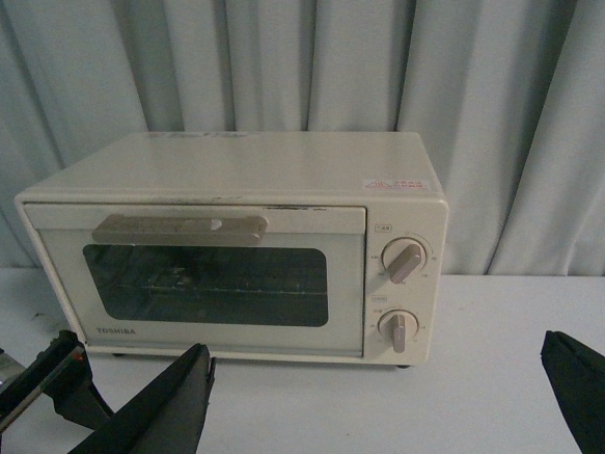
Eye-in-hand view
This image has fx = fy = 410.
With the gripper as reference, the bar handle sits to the left.
